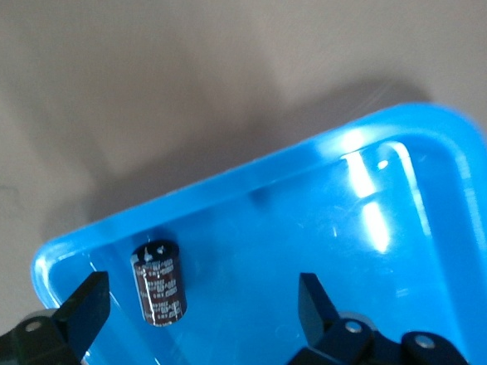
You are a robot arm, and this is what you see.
Input: Would a 0.6 in advance of the TCP along its approach vector fall short of the capacitor at (156, 259)?
Output: yes
Input: Looking at the gripper, is the capacitor at (156, 259) off to its left or its right?
Output: left
